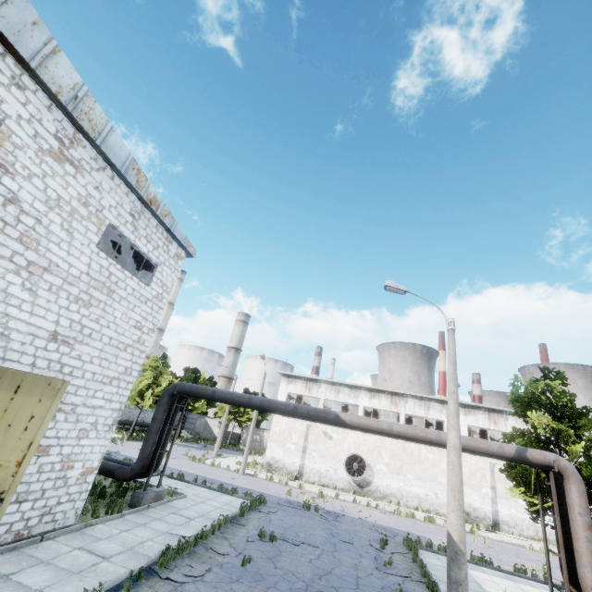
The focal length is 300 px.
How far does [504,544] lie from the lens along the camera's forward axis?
20844mm

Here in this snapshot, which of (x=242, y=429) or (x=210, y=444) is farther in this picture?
(x=242, y=429)

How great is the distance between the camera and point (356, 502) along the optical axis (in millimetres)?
23828

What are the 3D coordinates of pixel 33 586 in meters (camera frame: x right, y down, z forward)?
(-5.87, 6.51, 6.63)

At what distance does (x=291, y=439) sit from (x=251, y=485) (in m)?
8.64

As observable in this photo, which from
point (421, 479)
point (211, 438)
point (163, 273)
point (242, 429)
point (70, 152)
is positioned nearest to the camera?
point (70, 152)

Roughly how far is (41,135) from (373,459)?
105 ft

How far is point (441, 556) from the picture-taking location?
1509cm

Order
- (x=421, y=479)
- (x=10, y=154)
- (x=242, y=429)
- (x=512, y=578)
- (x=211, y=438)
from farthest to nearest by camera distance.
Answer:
(x=242, y=429), (x=211, y=438), (x=421, y=479), (x=512, y=578), (x=10, y=154)

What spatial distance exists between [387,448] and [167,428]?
871 inches

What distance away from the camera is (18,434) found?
6.47 m

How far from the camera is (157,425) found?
1409cm

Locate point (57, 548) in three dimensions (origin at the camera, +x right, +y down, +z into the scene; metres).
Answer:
(-6.71, 7.12, 8.34)

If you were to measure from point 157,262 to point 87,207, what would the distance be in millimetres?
3644

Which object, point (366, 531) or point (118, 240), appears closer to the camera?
point (118, 240)

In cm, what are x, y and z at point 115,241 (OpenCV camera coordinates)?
(-914, -273, 1495)

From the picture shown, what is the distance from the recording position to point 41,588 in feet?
21.7

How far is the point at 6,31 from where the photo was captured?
22.3 ft

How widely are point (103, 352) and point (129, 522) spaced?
654cm

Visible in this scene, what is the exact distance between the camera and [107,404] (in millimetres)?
10906

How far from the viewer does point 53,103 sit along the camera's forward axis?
814cm

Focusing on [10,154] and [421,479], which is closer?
[10,154]

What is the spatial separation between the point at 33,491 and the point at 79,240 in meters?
7.54
